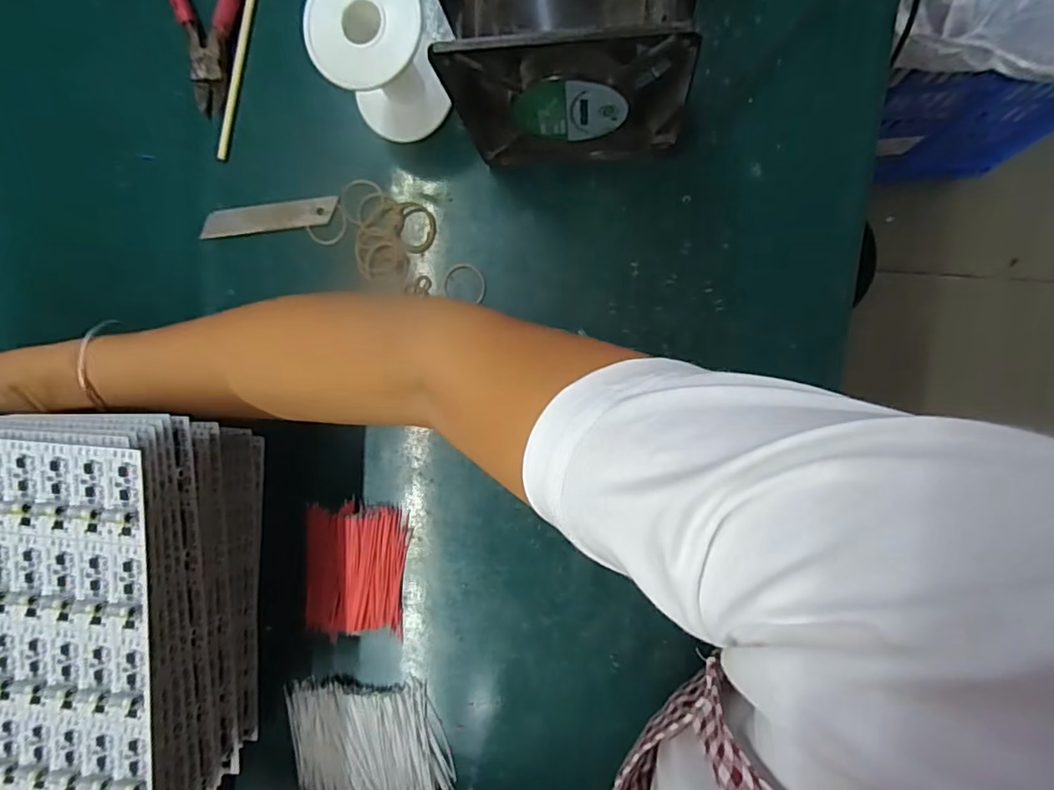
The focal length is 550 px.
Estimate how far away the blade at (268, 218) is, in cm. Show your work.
Edge pixels: (203, 225), (334, 211)
Real span: about 9.2 cm
Span in pixels = sqrt((334 - 203)^2 + (225 - 211)^2) = 132 px
Distance = focal length * real span / span in pixels = 550 * 9.2 / 132 = 38.3 cm
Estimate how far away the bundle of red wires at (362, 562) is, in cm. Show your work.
Edge pixels: (352, 503), (352, 635)
Real span: about 9.7 cm
Span in pixels = 635 - 503 = 132 px
Distance = focal length * real span / span in pixels = 550 * 9.7 / 132 = 40.4 cm
